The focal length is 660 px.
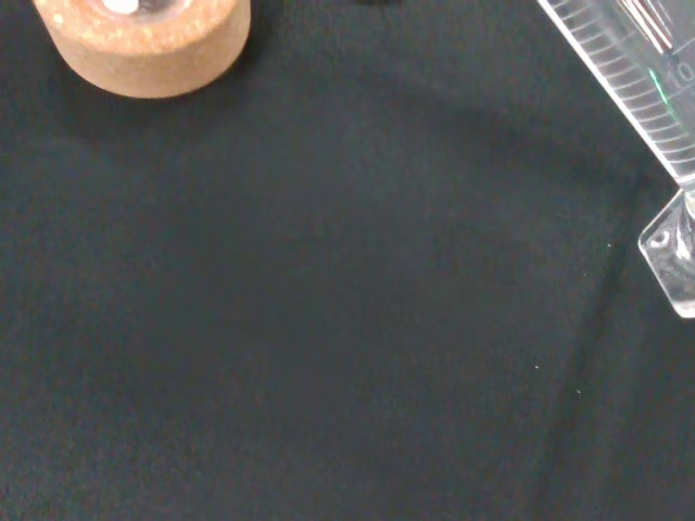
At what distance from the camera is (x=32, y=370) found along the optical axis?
221 mm

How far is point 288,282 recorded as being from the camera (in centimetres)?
24.1

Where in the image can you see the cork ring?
(141,45)

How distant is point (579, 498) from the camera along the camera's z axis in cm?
23.0

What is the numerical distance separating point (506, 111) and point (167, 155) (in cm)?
13.7

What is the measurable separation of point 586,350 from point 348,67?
0.145 m

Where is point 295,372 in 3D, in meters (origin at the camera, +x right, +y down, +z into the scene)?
(-0.019, 0.039, 0.231)

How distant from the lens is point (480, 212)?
26.0cm

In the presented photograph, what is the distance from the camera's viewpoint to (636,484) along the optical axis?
23.4 centimetres

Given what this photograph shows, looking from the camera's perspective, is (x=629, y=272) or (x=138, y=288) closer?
(x=138, y=288)

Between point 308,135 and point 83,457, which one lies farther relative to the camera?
point 308,135

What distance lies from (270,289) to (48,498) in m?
0.097

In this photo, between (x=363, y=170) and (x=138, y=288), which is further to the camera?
(x=363, y=170)

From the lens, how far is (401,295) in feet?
0.804

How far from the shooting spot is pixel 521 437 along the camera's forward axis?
0.234m

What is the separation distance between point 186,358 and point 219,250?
0.041 metres

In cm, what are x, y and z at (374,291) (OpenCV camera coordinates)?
(0.9, 1.1, 24.4)

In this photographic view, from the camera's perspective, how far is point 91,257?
23.5 centimetres
